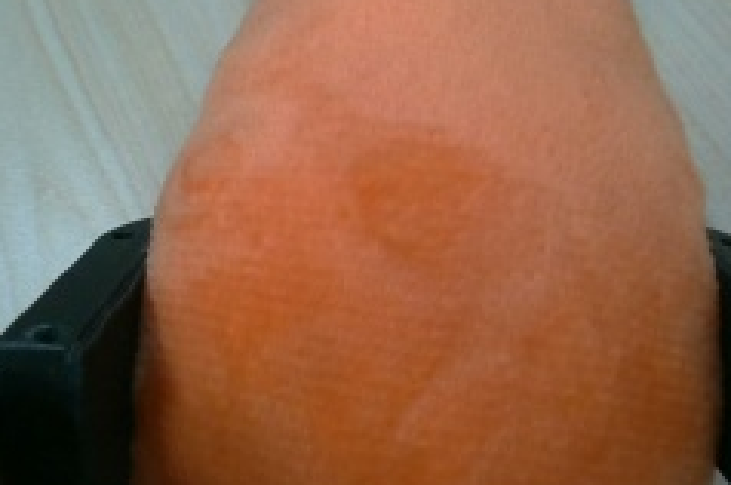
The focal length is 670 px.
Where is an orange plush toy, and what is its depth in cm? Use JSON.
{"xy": [428, 382], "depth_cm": 5.9}
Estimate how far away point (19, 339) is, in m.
0.063
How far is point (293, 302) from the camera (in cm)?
6.2
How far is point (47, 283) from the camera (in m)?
0.136
